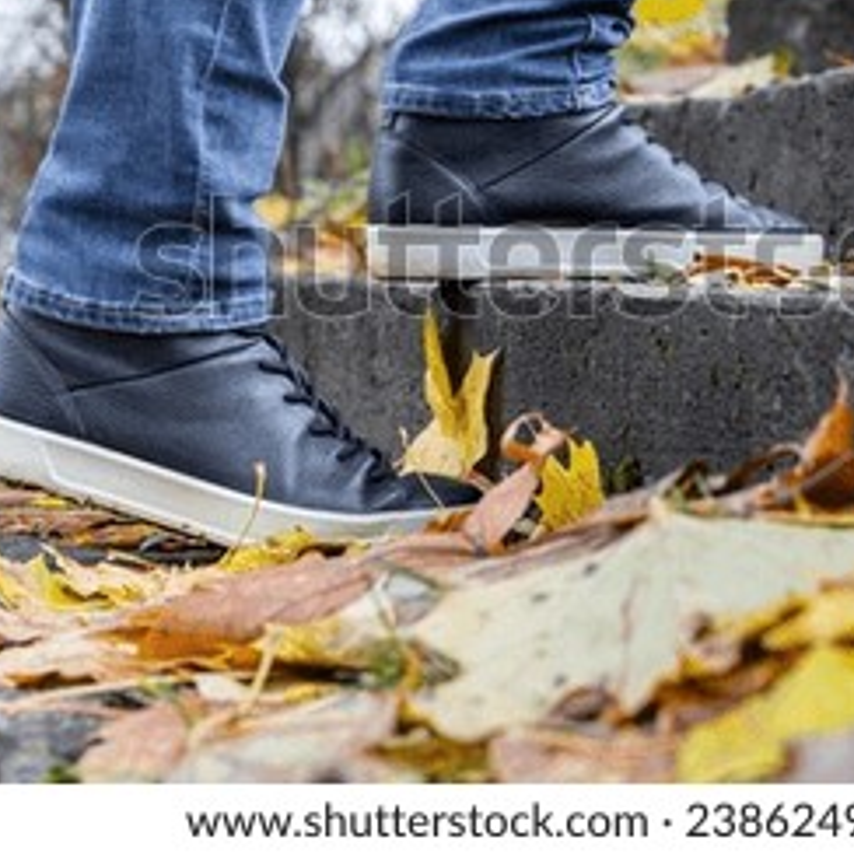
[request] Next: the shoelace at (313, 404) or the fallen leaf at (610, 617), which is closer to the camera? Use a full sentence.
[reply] Between the fallen leaf at (610, 617) and the shoelace at (313, 404), the nearer to the camera turns out to be the fallen leaf.
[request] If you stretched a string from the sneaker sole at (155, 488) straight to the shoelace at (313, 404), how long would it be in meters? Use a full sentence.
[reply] Between the sneaker sole at (155, 488) and the shoelace at (313, 404), the distance is 0.10 metres.
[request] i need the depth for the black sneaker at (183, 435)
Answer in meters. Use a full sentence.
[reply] The black sneaker at (183, 435) is at a depth of 1.67 metres.
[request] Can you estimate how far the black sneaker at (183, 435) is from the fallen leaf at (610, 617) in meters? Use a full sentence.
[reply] The fallen leaf at (610, 617) and the black sneaker at (183, 435) are 0.51 metres apart.
